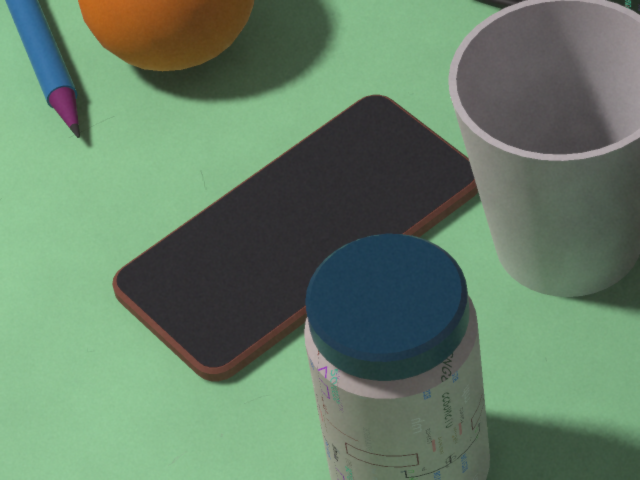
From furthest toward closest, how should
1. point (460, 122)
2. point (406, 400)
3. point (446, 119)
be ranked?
point (446, 119)
point (460, 122)
point (406, 400)

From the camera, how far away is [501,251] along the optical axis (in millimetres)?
913

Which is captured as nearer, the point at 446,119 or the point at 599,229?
the point at 599,229

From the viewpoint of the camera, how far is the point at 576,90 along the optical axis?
0.913 meters

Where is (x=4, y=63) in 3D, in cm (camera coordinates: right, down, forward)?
(-14.3, -8.0, 103.4)

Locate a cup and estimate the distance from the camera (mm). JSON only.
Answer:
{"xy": [560, 107], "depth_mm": 919}

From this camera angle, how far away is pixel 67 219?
96.9 cm

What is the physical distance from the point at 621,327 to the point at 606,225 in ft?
0.163

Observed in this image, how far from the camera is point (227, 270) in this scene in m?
0.931

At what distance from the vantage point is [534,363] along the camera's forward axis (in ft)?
2.935

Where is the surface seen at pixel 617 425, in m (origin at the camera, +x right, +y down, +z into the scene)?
(0.114, 0.071, 0.872)

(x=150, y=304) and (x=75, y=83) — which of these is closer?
(x=150, y=304)

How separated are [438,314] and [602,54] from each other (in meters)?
0.169

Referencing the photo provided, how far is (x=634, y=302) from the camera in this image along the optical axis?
2.980ft

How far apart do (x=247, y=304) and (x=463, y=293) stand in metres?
0.157

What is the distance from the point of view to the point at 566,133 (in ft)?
3.046

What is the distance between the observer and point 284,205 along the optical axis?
95.0 cm

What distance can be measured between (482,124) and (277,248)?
10.2cm

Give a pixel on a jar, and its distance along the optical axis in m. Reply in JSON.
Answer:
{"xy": [396, 363], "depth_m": 0.770}
